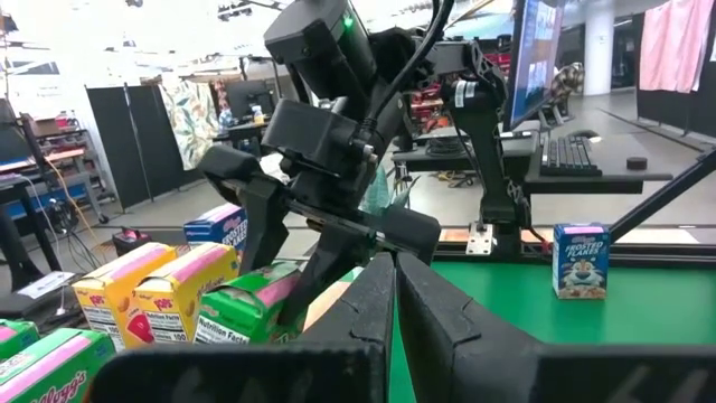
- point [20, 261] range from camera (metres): 3.00
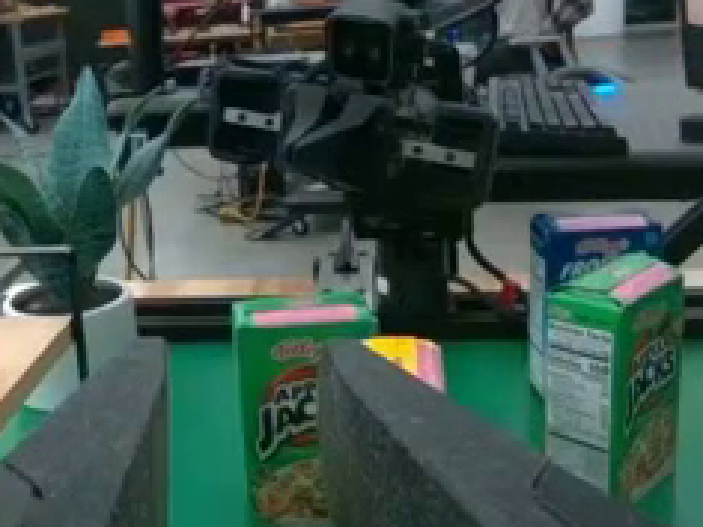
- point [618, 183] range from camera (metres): 1.21
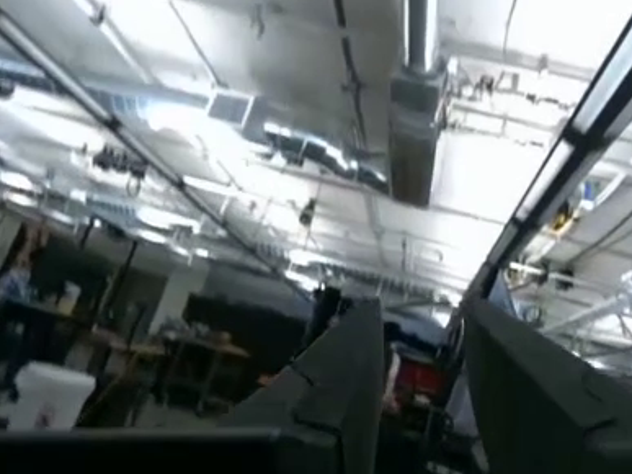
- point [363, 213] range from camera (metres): 4.79
